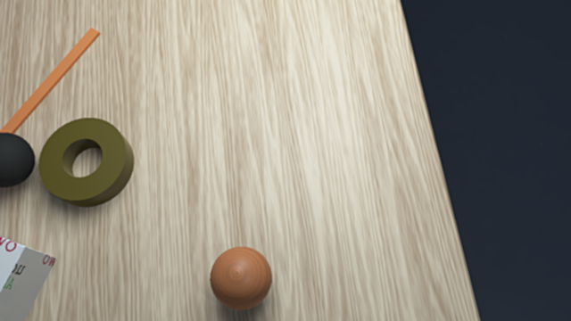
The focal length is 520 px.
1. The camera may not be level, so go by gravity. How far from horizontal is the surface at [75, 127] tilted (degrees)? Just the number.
0
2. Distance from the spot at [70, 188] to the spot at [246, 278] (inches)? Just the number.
6
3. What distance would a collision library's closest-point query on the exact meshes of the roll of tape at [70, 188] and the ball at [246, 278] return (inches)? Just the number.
4
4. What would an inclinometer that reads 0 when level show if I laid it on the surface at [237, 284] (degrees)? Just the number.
21
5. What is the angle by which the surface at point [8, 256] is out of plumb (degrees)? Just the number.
90
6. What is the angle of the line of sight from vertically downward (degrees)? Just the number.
21
